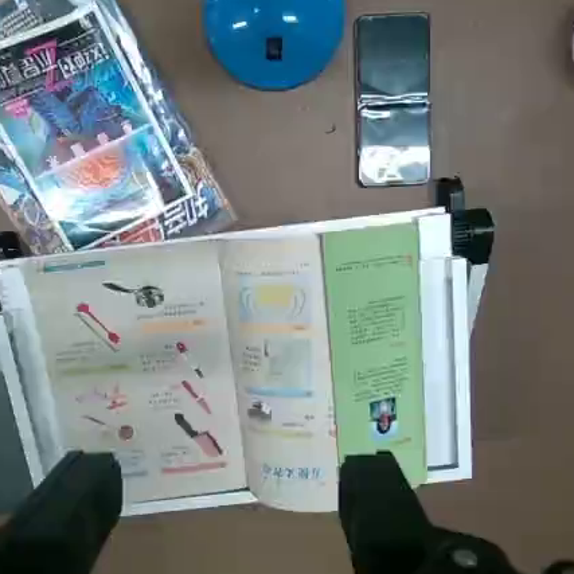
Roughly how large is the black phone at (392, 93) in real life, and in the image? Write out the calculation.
Physical size ≈ 16.6 cm
Opposite edges: (392, 14), (392, 184)
Apparent size = 184 - 14 = 170 px
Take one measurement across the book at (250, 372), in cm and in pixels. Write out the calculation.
Physical size ≈ 33.3 cm
Opposite edges: (48, 384), (421, 363)
Apparent size = sqrt((421 - 48)^2 + (384 - 363)^2) = 374 px
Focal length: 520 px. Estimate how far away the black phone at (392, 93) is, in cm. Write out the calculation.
Distance from the camera = focal length * physical size / apparent size = 520 * 16.6 / 170 = 50.8 cm
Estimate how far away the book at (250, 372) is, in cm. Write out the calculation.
Distance from the camera = focal length * physical size / apparent size = 520 * 33.3 / 374 = 46.3 cm
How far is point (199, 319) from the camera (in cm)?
45.4
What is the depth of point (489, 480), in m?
0.636
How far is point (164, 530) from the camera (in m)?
0.650
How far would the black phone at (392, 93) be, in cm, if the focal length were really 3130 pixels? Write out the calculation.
Distance from the camera = focal length * physical size / apparent size = 3130 * 16.6 / 170 = 305.6 cm
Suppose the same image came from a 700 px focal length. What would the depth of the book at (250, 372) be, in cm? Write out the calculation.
Distance from the camera = focal length * physical size / apparent size = 700 * 33.3 / 374 = 62.3 cm
